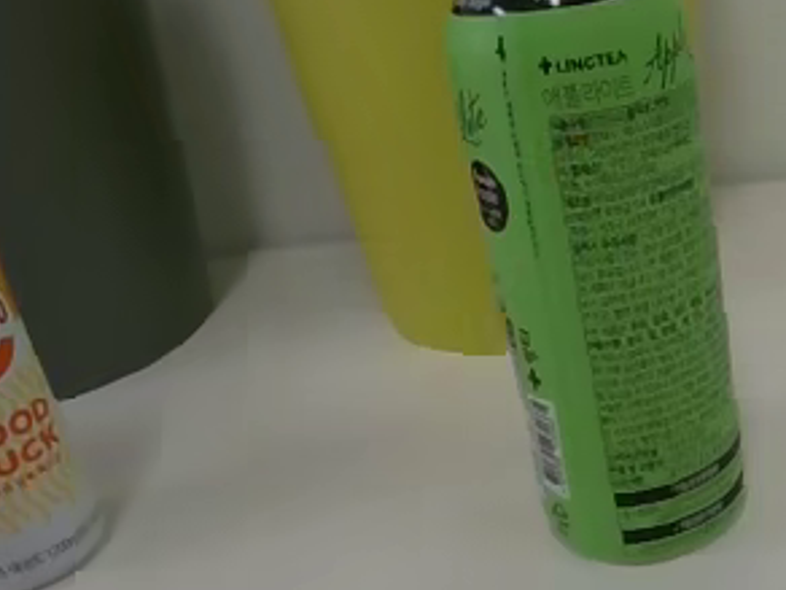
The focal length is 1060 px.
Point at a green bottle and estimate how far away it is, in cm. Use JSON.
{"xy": [574, 82], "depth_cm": 24.9}
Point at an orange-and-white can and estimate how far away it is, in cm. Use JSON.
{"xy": [12, 494], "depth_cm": 34.1}
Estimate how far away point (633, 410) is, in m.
0.287
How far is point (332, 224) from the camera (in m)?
0.629
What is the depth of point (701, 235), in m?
0.281
